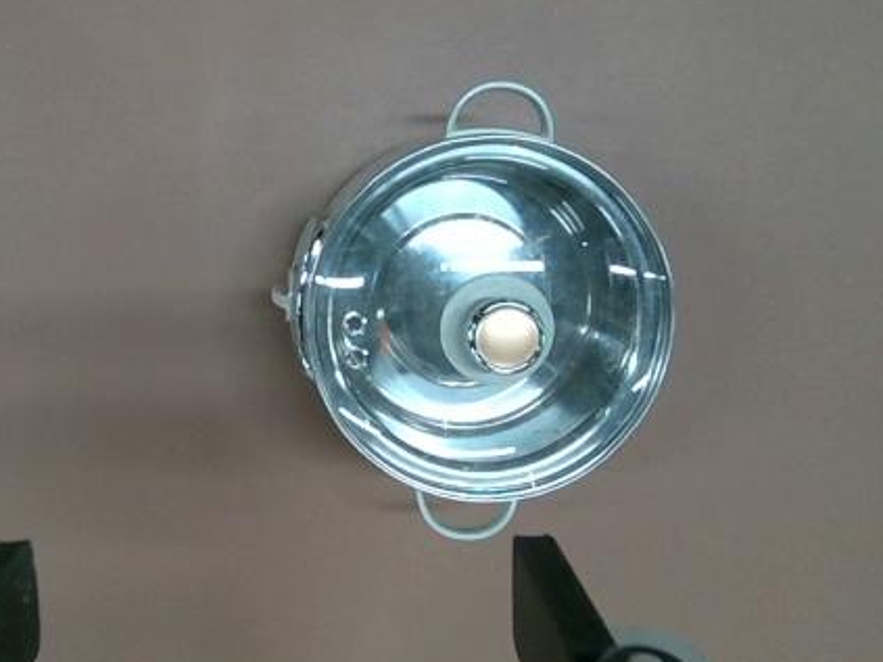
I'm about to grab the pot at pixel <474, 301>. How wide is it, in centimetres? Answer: Around 24.1 cm, I'd say.
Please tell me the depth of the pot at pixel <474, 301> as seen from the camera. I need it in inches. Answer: Its depth is about 19.2 in.
